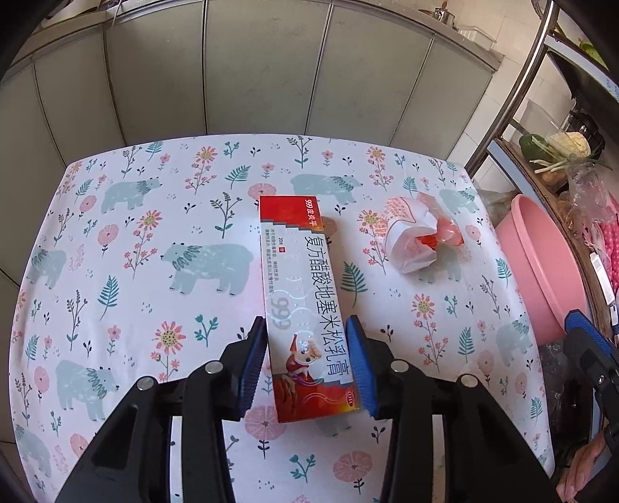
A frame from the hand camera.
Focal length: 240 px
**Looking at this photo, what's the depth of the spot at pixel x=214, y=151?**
0.20 meters

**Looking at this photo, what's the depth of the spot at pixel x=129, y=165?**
0.18 meters

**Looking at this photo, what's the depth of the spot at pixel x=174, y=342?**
0.12 meters

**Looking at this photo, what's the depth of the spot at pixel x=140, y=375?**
0.10 meters

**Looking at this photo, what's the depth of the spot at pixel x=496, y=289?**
0.18 meters

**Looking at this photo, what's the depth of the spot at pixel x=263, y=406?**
0.11 meters

